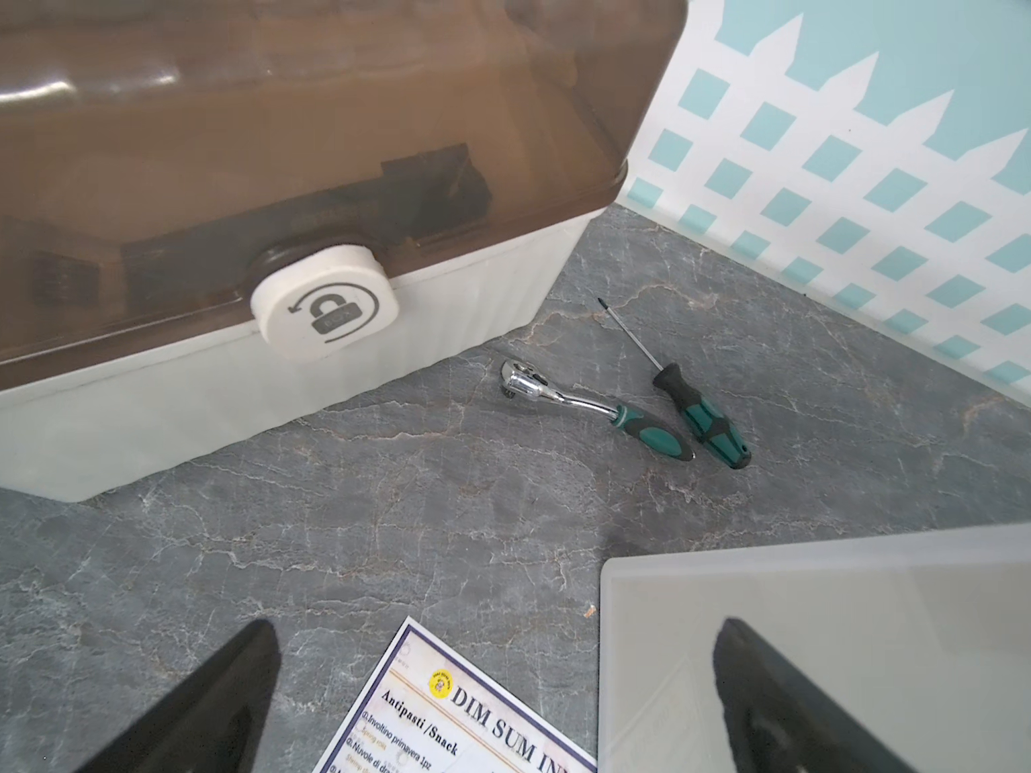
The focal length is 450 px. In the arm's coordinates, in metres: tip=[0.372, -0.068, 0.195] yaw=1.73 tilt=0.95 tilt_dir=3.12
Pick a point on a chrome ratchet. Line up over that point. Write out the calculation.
Chrome ratchet: pixel (565, 399)
Spot straight below the gripper: (415, 635)
Gap right in the picture ≈ 0.094 m
Gap up in the picture ≈ 0.140 m
Picture right, in the arm's axes = (cos(yaw), sin(yaw)) = (cos(1.73), sin(1.73)) = (-0.159, 0.987)
Picture up, in the arm's axes = (-sin(yaw), cos(yaw)) = (-0.987, -0.159)
Move = gap right × picture right + gap up × picture up = 0.094 × (-0.159, 0.987) + 0.140 × (-0.987, -0.159) = (-0.153, 0.071) m
Target = tip + move = (0.372, -0.068) + (-0.153, 0.071) = (0.219, 0.003) m
Length of the move = √((-0.153)² + 0.071²) = 0.169 m
Lined up already (within 0.02 m)? 0.169 ≥ 0.02, so no
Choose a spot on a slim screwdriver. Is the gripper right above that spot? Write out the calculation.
Slim screwdriver: pixel (701, 418)
Spot straight below the gripper: (415, 635)
Gap right in the picture ≈ 0.199 m
Gap up in the picture ≈ 0.133 m
Picture right, in the arm's axes = (cos(yaw), sin(yaw)) = (cos(1.73), sin(1.73)) = (-0.159, 0.987)
Picture up, in the arm's axes = (-sin(yaw), cos(yaw)) = (-0.987, -0.159)
Move = gap right × picture right + gap up × picture up = 0.199 × (-0.159, 0.987) + 0.133 × (-0.987, -0.159) = (-0.163, 0.175) m
Target = tip + move = (0.372, -0.068) + (-0.163, 0.175) = (0.209, 0.107) m
Length of the move = √((-0.163)² + 0.175²) = 0.239 m
Lined up (within 0.02 m)? 0.239 ≥ 0.02, so no
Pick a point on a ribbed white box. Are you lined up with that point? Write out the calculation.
Ribbed white box: pixel (155, 391)
Spot straight below the gripper: (415, 635)
Gap right in the picture ≈ -0.119 m
Gap up in the picture ≈ 0.084 m
Picture right, in the arm's axes = (cos(yaw), sin(yaw)) = (cos(1.73), sin(1.73)) = (-0.159, 0.987)
Picture up, in the arm's axes = (-sin(yaw), cos(yaw)) = (-0.987, -0.159)
Move = gap right × picture right + gap up × picture up = -0.119 × (-0.159, 0.987) + 0.084 × (-0.987, -0.159) = (-0.064, -0.131) m
Target = tip + move = (0.372, -0.068) + (-0.064, -0.131) = (0.308, -0.199) m
Length of the move = √((-0.064)² + (-0.131)²) = 0.146 m
Lined up (within 0.02 m)? 0.146 ≥ 0.02, so no
